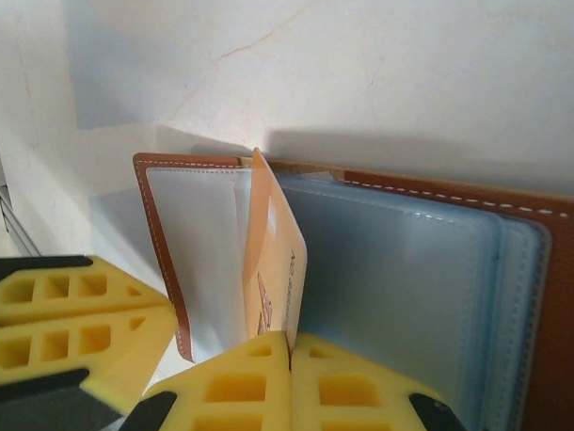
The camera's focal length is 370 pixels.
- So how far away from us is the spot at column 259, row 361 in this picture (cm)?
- 7.4 cm
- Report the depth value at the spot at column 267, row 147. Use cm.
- 11.3 cm
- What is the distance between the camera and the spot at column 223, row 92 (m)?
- 0.122 m
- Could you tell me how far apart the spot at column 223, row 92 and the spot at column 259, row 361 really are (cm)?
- 8.6 cm
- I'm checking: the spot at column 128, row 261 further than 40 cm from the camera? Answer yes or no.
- no
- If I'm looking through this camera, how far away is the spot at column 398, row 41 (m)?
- 0.077 m
